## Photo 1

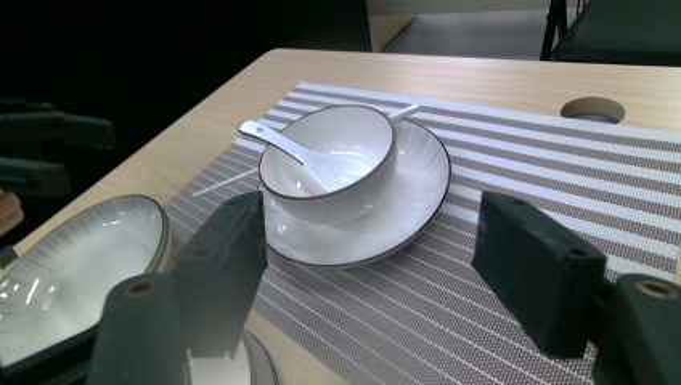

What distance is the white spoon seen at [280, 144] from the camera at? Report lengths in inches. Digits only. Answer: 12.1
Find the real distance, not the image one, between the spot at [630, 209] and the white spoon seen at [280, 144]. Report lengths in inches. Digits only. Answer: 10.7
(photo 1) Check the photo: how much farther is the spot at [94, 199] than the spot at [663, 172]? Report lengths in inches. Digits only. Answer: 8.8
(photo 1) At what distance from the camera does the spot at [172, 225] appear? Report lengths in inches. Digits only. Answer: 15.4
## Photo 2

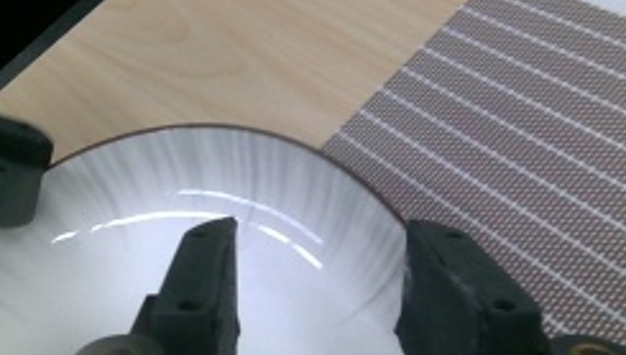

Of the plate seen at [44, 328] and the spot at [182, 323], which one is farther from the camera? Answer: plate seen at [44, 328]
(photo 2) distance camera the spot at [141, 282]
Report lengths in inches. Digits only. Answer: 7.3
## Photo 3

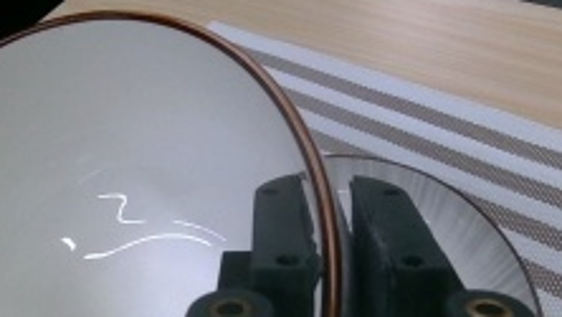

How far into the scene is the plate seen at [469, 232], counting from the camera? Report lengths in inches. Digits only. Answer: 9.7
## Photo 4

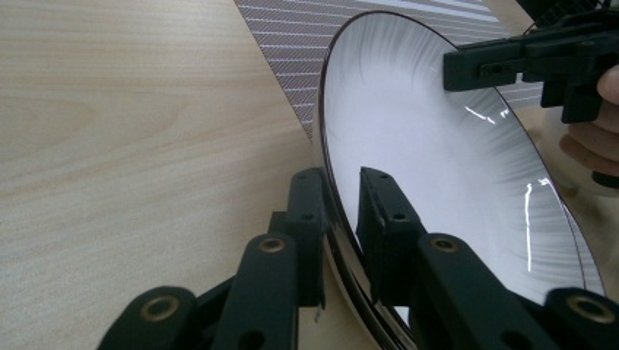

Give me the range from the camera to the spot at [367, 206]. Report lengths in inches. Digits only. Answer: 3.4
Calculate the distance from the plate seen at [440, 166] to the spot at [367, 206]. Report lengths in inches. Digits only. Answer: 4.7
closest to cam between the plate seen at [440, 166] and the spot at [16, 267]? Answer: spot at [16, 267]
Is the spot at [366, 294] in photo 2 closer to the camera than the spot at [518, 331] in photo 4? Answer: no
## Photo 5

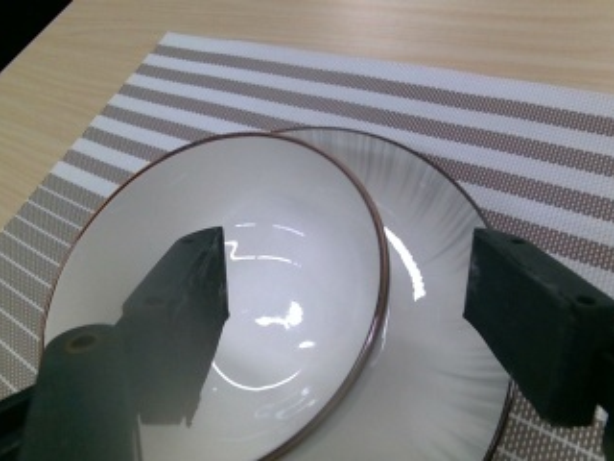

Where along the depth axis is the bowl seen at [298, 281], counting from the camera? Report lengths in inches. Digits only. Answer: 7.6
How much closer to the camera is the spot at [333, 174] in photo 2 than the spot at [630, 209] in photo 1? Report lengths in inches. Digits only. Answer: 3.4
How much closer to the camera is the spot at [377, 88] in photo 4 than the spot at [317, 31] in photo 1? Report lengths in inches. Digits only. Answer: 51.9
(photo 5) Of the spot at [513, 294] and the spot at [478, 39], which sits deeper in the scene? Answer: spot at [478, 39]
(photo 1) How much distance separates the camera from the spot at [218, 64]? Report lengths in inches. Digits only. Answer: 58.6
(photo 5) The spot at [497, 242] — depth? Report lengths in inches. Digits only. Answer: 3.5
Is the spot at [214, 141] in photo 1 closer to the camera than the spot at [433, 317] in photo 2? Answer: no
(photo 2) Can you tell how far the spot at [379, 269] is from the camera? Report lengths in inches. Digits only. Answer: 6.1
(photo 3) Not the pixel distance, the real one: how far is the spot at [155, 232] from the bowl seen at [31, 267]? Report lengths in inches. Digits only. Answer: 1.7
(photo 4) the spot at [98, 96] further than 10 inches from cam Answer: no
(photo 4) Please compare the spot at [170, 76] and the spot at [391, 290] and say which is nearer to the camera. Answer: spot at [391, 290]
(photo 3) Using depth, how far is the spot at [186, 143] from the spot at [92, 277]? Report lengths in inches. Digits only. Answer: 2.3
